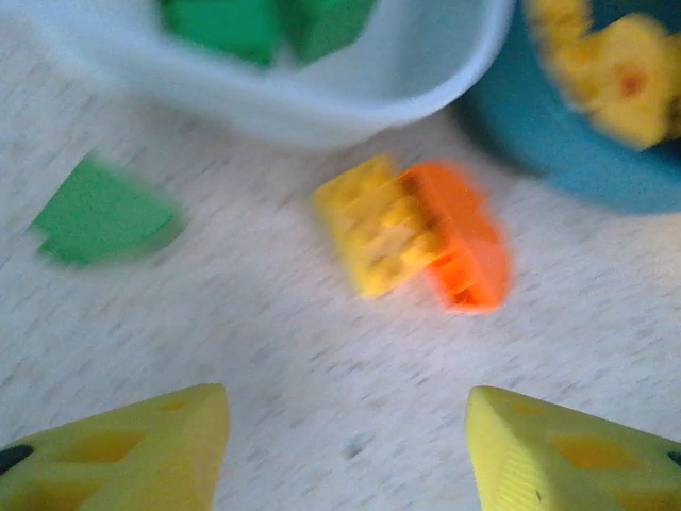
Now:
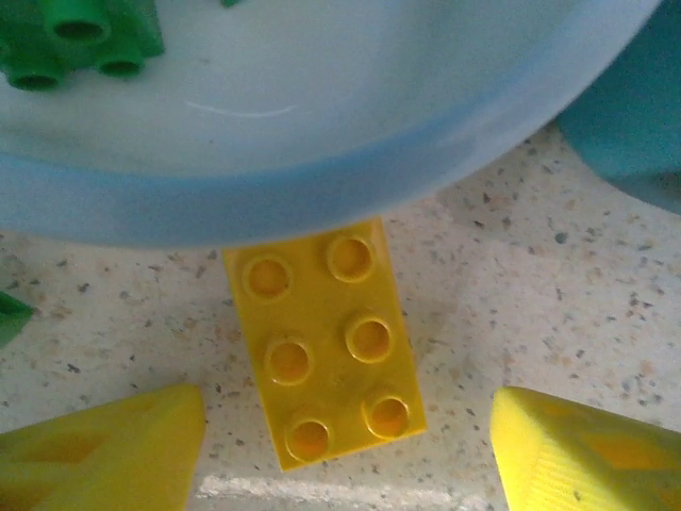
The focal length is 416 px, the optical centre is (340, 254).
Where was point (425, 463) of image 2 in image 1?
[410, 324]
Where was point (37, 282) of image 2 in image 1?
[189, 209]
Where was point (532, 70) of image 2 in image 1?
[453, 82]
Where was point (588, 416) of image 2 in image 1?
on the gripper
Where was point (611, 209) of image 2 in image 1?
[497, 181]
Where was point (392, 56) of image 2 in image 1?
[382, 97]
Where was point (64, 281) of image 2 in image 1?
[204, 209]
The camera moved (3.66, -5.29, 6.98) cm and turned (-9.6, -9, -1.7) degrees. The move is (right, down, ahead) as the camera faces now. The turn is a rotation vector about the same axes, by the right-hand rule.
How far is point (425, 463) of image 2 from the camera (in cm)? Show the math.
Match in image 1: (410, 324)
Lens distortion: small
With the camera's turn undone = (410, 324) rotated by (9.6, 9, 1.7) degrees = (477, 258)
Disparity in y = 258 - 463 = -205 px
Pixels from centre = 258 - 254 = 4 px
Depth = (focal length * move down - pixels from centre * move ahead) / disparity = (416 * (-5.29) - 4 * 6.98) / (-205) = (-2200.64 - 27.92) / (-205) = -2228.56 / (-205) = 10.9 cm
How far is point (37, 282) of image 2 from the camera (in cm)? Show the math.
Match in image 1: (189, 209)
Lens distortion: small
With the camera's turn undone = (189, 209) rotated by (9.6, 9, 1.7) degrees = (258, 136)
Disparity in x = 258 - 37 = 221 px
Pixels from centre = 258 - 340 = -82 px
Depth = (focal length * move right - pixels from centre * move ahead) / disparity = (416 * 3.66 - (-82) * 6.98) / 221 = (1522.56 - (-572.36)) / 221 = 2094.92 / 221 = 9.5 cm
